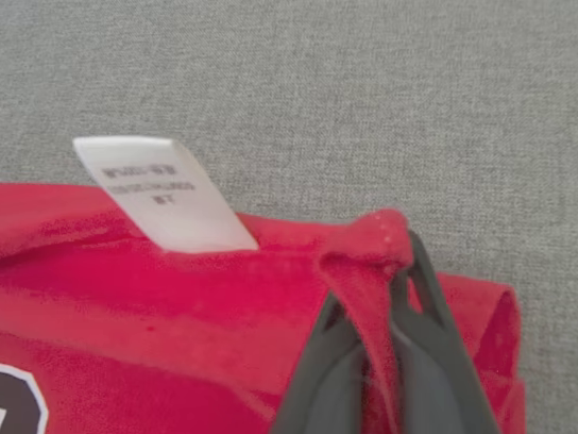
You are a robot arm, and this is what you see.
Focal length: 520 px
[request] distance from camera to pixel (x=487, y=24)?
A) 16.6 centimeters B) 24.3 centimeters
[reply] A
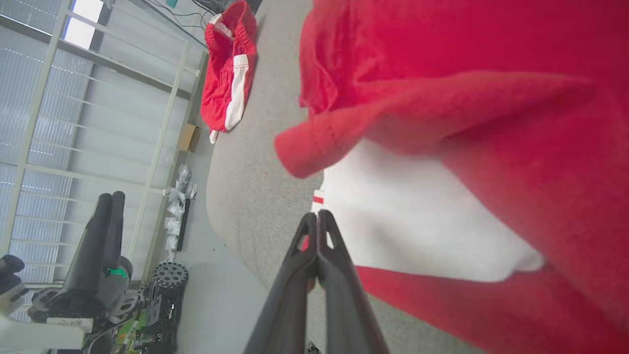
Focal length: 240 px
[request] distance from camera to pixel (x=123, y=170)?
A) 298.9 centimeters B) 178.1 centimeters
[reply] B
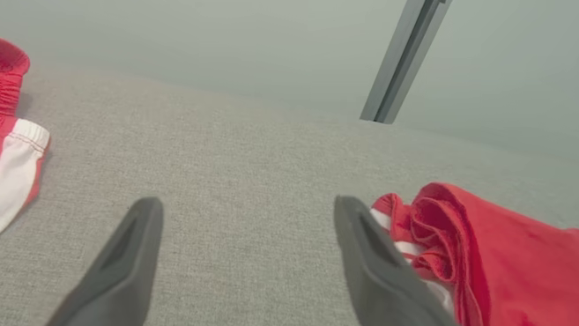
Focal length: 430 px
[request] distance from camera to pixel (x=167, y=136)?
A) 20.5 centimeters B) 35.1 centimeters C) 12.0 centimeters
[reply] B
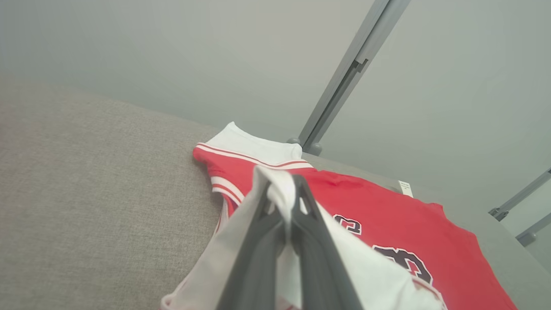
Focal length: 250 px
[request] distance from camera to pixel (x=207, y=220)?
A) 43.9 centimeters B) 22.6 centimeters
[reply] B
